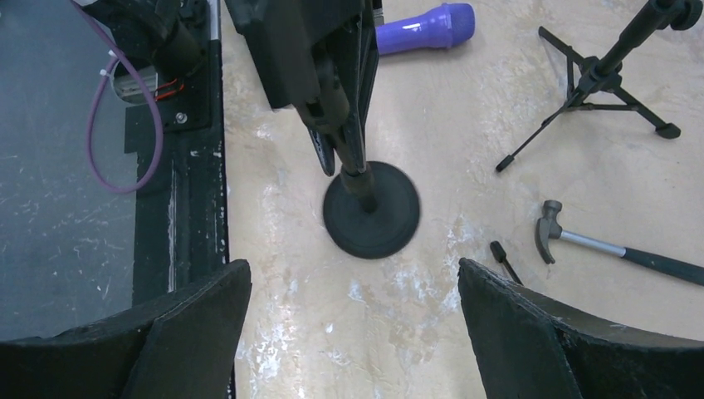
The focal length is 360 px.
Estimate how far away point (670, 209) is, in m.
0.375
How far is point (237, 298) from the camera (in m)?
0.128
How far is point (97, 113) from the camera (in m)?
0.475
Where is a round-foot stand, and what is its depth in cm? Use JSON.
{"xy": [373, 234], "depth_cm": 39.2}
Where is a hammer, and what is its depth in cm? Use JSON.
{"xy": [678, 269], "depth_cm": 34.9}
